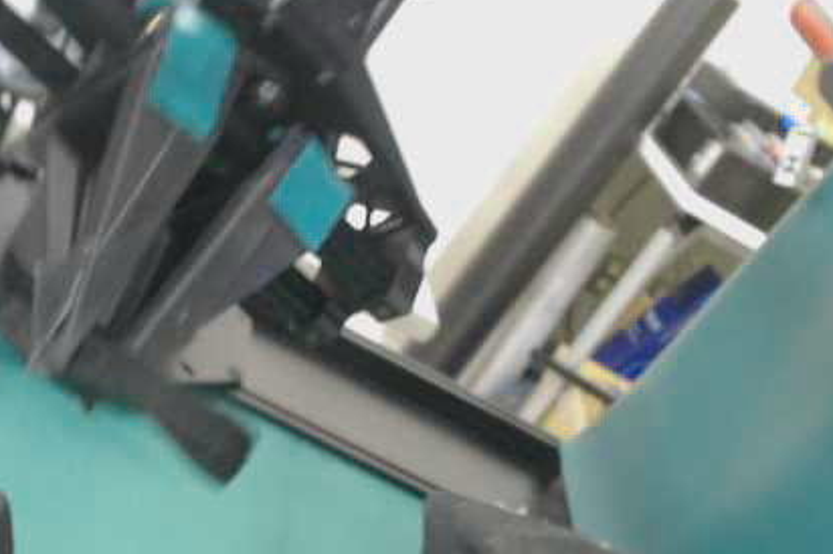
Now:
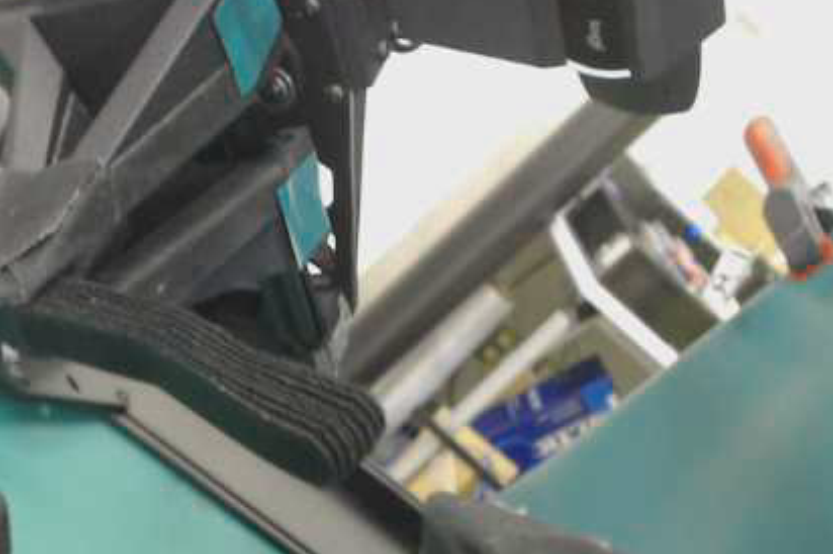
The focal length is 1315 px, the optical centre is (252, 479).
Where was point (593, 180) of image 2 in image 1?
[673, 93]
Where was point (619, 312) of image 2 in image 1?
[723, 218]
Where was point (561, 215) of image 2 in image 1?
[647, 133]
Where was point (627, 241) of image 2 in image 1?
[718, 146]
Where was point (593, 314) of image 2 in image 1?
[696, 225]
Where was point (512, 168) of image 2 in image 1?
[589, 97]
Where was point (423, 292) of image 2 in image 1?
[522, 236]
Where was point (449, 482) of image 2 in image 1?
[579, 417]
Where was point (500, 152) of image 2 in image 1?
[574, 84]
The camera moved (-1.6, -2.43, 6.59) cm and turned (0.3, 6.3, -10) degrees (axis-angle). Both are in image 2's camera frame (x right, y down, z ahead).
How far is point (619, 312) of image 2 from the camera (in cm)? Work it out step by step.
Match in image 1: (723, 218)
Lens distortion: small
With the camera's turn undone = (723, 218) rotated by (-0.3, -6.3, 10) degrees = (601, 304)
Disparity in x = 601 - 619 = -18 px
Pixels from centre = 601 - 252 = 349 px
Depth = (focal length * move right - pixels from centre * move ahead) / disparity = (1315 * (-1.6) - 349 * 6.59) / (-18) = (-2104 - 2299.91) / (-18) = -4403.91 / (-18) = 244.7 cm
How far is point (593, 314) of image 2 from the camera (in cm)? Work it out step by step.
Match in image 1: (696, 225)
Lens distortion: small
With the camera's turn undone = (696, 225) rotated by (-0.3, -6.3, 10) degrees = (576, 306)
Disparity in x = 576 - 593 = -17 px
Pixels from centre = 576 - 252 = 324 px
Depth = (focal length * move right - pixels from centre * move ahead) / disparity = (1315 * (-1.6) - 324 * 6.59) / (-17) = (-2104 - 2135.16) / (-17) = -4239.16 / (-17) = 249.4 cm
